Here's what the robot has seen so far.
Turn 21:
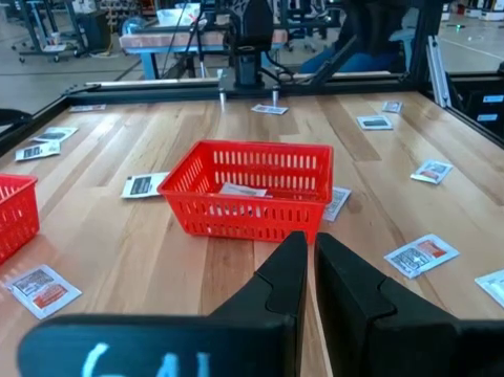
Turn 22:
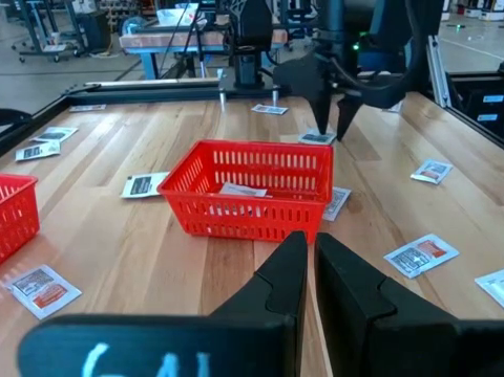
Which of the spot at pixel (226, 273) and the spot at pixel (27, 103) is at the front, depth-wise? The spot at pixel (226, 273) and the spot at pixel (27, 103) differ in depth, and the closer of them is the spot at pixel (226, 273).
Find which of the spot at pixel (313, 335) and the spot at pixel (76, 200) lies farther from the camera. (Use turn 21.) As for the spot at pixel (313, 335) and the spot at pixel (76, 200), the farther away is the spot at pixel (76, 200).
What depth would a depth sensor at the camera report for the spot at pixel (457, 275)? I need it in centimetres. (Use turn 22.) By my estimate, the spot at pixel (457, 275) is 27.0 centimeters from the camera.
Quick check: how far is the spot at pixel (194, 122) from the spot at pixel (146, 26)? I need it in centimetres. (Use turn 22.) A straight line from the spot at pixel (194, 122) to the spot at pixel (146, 26) would be 152.1 centimeters long.
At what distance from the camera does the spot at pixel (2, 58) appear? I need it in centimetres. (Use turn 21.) The spot at pixel (2, 58) appears at a camera distance of 384.1 centimeters.
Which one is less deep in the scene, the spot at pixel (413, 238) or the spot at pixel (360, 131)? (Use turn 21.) Out of the spot at pixel (413, 238) and the spot at pixel (360, 131), closest to the camera is the spot at pixel (413, 238).
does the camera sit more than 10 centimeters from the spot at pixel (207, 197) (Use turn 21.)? Yes
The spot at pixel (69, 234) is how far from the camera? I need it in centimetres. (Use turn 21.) The depth of the spot at pixel (69, 234) is 35.9 centimeters.
